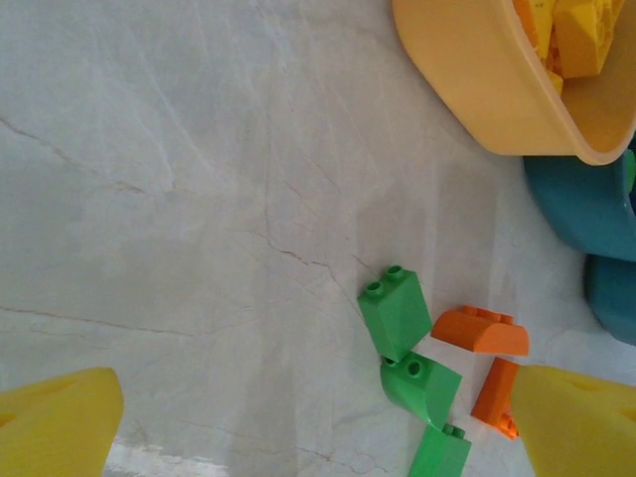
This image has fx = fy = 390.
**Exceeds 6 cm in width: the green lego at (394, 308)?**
No.

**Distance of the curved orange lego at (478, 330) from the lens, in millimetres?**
222 mm.

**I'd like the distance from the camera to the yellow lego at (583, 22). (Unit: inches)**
8.4 in.

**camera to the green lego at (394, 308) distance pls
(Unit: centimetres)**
19.9 cm.

